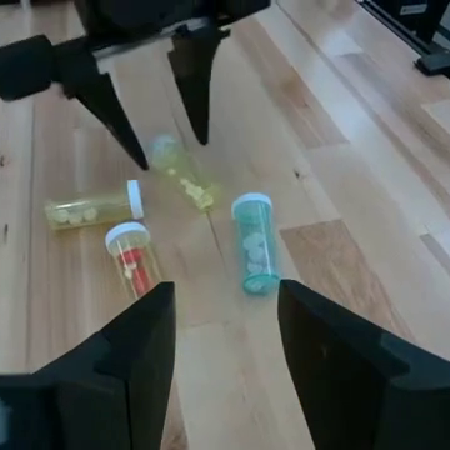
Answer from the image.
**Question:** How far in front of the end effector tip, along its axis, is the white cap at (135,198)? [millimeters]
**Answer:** The white cap at (135,198) is 156 mm ahead.

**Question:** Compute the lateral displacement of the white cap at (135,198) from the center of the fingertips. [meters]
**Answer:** Around 0.049 m to the left.

